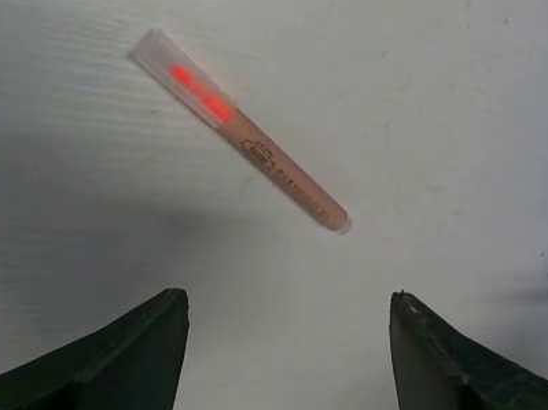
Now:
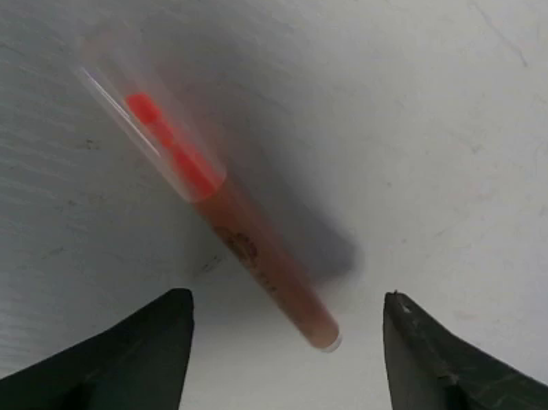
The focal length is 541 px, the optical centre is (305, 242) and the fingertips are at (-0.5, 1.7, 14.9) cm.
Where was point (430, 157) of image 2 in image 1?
[357, 67]
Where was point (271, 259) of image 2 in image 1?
[284, 159]
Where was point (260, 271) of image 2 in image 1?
[278, 169]
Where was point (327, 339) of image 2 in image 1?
[340, 220]
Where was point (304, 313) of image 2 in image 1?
[319, 199]
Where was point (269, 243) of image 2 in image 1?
[279, 148]
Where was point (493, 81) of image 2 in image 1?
[374, 6]
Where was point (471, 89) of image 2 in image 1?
[363, 15]
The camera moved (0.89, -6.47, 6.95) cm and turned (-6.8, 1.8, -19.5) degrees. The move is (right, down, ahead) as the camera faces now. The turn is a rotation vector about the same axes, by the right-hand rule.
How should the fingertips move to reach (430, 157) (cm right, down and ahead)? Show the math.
In image 1: (357, 67)
Lens distortion: small
Without the rotation = (357, 67) rotated by (6.8, -1.8, 19.5) degrees = (411, 21)
Parallax in y = 21 - 157 = -136 px
Pixels from centre = 21 - 242 = -221 px
Depth = (focal length * move down - pixels from centre * move ahead) / parallax = (541 * (-6.47) - (-221) * 6.95) / (-136) = (-3500.27 - (-1535.95)) / (-136) = -1964.32 / (-136) = 14.4 cm
Right of the camera = (x - centre x) * depth / focal length = (430 - 305) * 14.4 / 541 = 3.3 cm
Down from the camera = (y - centre y) * depth / focal length = (157 - 242) * 14.4 / 541 = -2.3 cm
Offset = (right, down, depth) - fingertips = (3.3, -2.3, 14.4) - (-0.5, 1.7, 14.9) = (3.8, -4.0, -0.5) cm
Between the fingers? no
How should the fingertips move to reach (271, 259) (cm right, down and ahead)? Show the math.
In image 1: (284, 159)
Lens distortion: small
Without the rotation = (284, 159) rotated by (6.8, -1.8, 19.5) degrees = (307, 88)
Parallax in y = 88 - 259 = -171 px
Pixels from centre = 88 - 242 = -154 px
Depth = (focal length * move down - pixels from centre * move ahead) / parallax = (541 * (-6.47) - (-154) * 6.95) / (-171) = (-3500.27 - (-1070.3)) / (-171) = -2429.97 / (-171) = 14.2 cm
Right of the camera = (x - centre x) * depth / focal length = (271 - 305) * 14.2 / 541 = -0.9 cm
Down from the camera = (y - centre y) * depth / focal length = (259 - 242) * 14.2 / 541 = 0.4 cm
Offset = (right, down, depth) - fingertips = (-0.9, 0.4, 14.2) - (-0.5, 1.7, 14.9) = (-0.4, -1.3, -0.7) cm
Between the fingers? maybe
